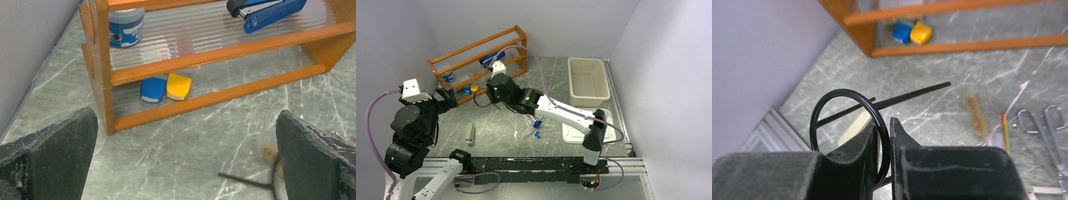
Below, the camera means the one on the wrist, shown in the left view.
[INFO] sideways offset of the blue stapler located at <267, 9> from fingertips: 4.6 in right
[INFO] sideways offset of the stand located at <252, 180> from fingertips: 3.8 in right
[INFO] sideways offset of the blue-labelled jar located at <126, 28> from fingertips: 3.7 in left
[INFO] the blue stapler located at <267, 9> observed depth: 20.9 in
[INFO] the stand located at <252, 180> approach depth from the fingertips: 5.0 in
